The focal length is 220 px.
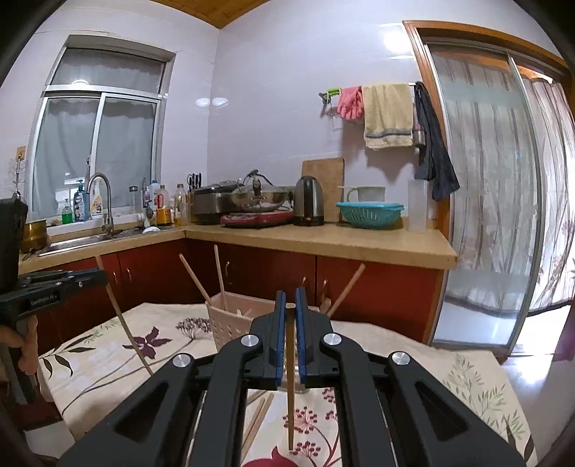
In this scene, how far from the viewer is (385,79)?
0.886 metres

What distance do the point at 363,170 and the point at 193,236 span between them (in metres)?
0.933

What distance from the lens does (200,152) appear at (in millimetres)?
1670

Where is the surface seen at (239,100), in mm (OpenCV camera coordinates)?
(-397, -1126, 1447)

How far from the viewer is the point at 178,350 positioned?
1.339ft

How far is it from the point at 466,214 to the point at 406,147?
530mm

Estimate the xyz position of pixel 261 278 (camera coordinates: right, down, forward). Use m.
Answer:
(-0.106, 0.136, 0.811)

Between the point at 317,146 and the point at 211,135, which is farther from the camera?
the point at 211,135

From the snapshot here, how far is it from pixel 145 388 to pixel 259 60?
1940mm

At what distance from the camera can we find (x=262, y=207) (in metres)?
1.028

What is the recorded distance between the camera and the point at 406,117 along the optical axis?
2.715ft

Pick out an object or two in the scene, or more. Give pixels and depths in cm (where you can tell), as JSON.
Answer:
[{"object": "kitchen counter", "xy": [324, 241], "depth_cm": 64.4}, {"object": "teal colander", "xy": [370, 213], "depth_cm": 83.9}, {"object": "kettle", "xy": [309, 201], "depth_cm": 96.8}, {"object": "single chopstick", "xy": [289, 394]}]

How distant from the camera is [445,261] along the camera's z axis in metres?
0.447

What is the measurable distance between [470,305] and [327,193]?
1.144m

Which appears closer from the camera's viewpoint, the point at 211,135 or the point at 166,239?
the point at 166,239

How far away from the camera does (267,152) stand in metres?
1.383

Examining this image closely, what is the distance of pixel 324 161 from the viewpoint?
3.817 ft

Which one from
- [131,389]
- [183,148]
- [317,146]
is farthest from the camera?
[183,148]
